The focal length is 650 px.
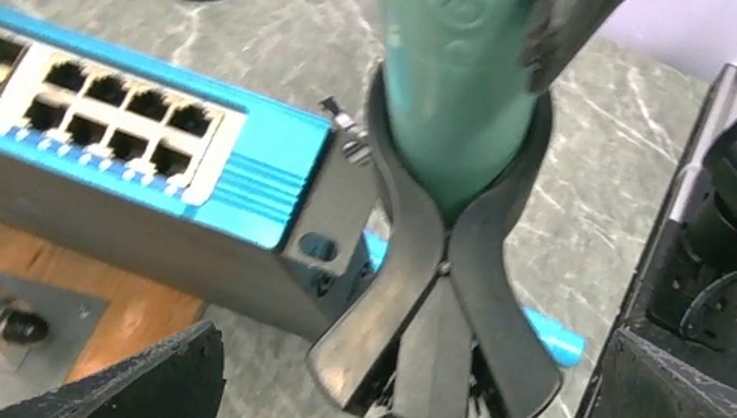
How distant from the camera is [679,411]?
0.095 metres

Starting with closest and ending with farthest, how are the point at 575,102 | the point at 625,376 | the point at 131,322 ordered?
the point at 625,376, the point at 131,322, the point at 575,102

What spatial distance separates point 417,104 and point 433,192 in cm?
2.8

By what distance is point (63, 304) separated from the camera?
1.543 ft

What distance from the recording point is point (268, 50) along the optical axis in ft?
2.233

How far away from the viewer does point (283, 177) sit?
0.633ft

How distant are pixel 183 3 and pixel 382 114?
628 millimetres

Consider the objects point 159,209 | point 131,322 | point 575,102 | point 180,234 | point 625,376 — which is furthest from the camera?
point 575,102

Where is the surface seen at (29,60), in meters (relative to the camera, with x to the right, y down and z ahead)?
(-0.103, -0.045, 0.215)

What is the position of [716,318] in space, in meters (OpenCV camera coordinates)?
(0.287, 0.089, 0.498)

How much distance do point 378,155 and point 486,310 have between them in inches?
1.66

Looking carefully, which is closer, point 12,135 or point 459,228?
point 459,228

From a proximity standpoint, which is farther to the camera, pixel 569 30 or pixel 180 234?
pixel 180 234

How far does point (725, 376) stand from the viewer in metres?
0.472

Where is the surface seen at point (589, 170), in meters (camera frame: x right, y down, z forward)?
(0.214, -0.038, 0.608)

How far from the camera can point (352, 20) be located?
0.722 meters

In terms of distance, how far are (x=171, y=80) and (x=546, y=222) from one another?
0.423 metres

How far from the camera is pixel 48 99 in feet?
0.687

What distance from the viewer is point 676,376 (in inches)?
4.07

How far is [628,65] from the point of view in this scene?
2.341ft

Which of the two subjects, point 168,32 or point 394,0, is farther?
point 168,32

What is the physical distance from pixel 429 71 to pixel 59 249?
457mm

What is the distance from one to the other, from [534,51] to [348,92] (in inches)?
22.48
